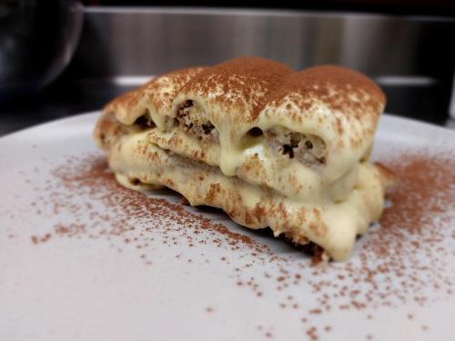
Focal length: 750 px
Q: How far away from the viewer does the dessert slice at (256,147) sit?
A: 269 mm
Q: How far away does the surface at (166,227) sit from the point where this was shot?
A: 270 mm
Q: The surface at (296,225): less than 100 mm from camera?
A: No
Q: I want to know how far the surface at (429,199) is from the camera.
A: 289 mm
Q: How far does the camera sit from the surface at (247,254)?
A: 255 mm
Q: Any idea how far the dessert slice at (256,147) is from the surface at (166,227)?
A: 43 mm
